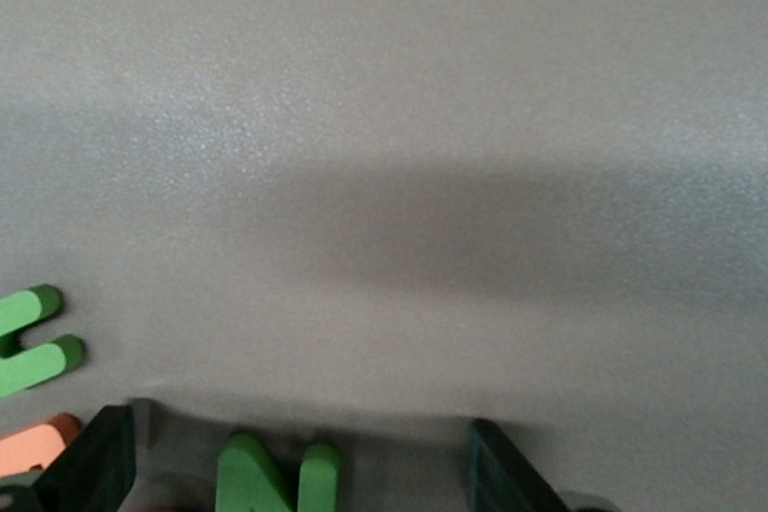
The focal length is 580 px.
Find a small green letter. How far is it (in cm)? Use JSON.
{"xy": [253, 494], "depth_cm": 13.9}
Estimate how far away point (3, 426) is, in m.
0.154
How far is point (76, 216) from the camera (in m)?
0.147
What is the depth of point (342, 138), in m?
0.138
